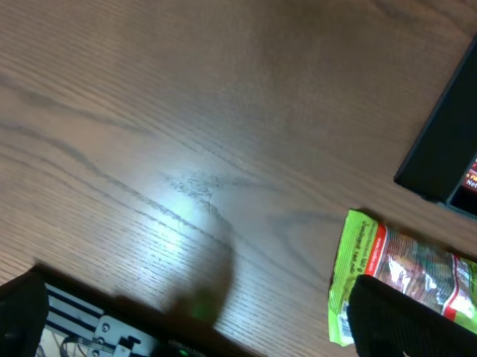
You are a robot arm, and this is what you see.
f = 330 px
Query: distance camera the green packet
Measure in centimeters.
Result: The depth of the green packet is 29.1 centimetres.
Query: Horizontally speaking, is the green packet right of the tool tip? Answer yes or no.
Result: Yes
